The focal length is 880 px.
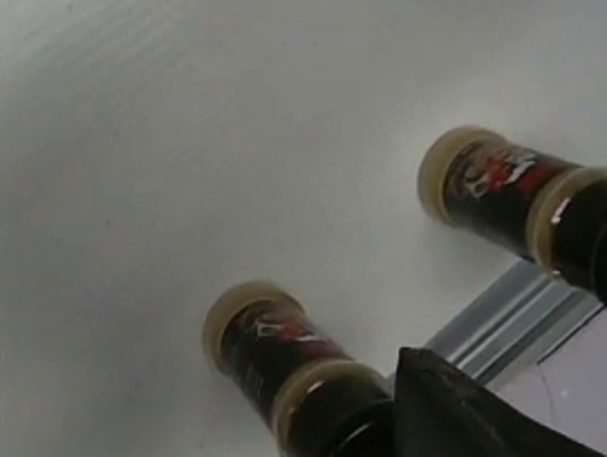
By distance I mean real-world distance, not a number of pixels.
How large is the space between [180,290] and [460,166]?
0.368ft

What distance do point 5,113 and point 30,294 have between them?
63 mm

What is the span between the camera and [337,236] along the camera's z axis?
341 mm

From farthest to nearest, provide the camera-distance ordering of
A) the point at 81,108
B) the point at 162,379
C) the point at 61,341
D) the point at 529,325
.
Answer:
the point at 529,325, the point at 162,379, the point at 61,341, the point at 81,108

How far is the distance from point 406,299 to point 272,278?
62mm

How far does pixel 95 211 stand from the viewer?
0.298m

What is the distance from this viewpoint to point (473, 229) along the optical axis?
12.86 inches

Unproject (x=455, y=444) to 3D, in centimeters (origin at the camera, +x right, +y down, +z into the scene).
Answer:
(1.9, 2.7, 11.0)

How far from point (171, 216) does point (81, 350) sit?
5.8 cm

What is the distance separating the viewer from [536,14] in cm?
35.0

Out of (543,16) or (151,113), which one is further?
(543,16)

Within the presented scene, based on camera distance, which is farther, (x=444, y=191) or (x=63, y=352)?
(x=444, y=191)

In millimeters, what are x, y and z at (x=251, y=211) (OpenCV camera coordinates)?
(-19, -6, 323)

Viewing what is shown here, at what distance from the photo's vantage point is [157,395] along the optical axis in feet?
1.079

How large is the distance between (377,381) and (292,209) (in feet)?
0.295

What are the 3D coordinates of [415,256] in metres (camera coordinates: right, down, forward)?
(0.044, 0.011, 0.360)

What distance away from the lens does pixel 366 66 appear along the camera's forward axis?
32.6 cm

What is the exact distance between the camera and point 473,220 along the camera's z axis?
1.057ft

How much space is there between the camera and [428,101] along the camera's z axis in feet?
1.119

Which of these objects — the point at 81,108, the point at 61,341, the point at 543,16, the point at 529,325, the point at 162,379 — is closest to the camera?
the point at 81,108

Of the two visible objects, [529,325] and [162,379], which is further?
[529,325]

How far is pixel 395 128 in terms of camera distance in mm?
338

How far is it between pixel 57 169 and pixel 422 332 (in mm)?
169
